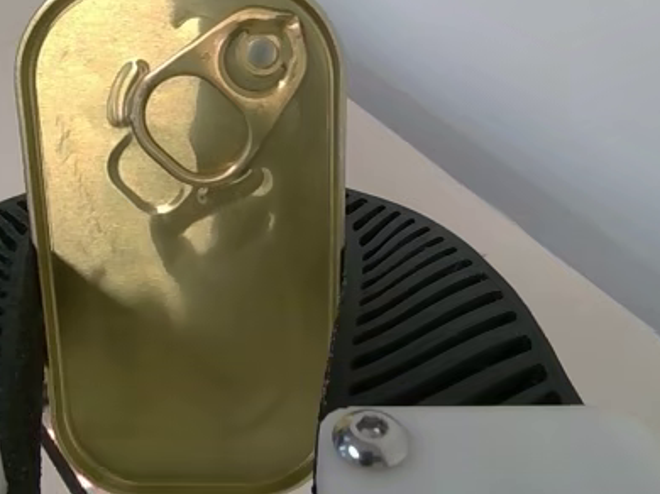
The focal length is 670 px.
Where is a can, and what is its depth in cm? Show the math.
Pixel: (180, 93)
Edge pixels: (34, 235), (341, 235)
Size in pixels = 341 - 34 = 307 px
True size: about 4.8 cm
Distance from the camera = focal length * true size / size in pixels = 670 * 4.8 / 307 = 10.5 cm
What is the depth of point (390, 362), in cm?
8.0
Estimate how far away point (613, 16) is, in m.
0.309
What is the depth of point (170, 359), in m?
0.107
